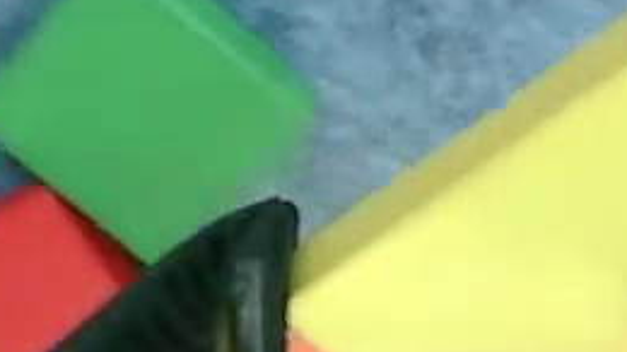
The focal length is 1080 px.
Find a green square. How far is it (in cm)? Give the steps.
Position in the image: (141, 102)
Endpoints: (70, 199), (228, 14)
Apparent size = sqrt((228 - 70)**2 + (199 - 14)**2) = 243 px
Real size ~ 3.5 cm
Distance = focal length * real size / apparent size = 1080 * 3.5 / 243 = 15.6 cm
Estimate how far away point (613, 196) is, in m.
0.104
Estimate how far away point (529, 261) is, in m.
0.107
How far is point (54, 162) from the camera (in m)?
0.152
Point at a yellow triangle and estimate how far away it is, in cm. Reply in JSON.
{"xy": [548, 295], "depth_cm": 10.9}
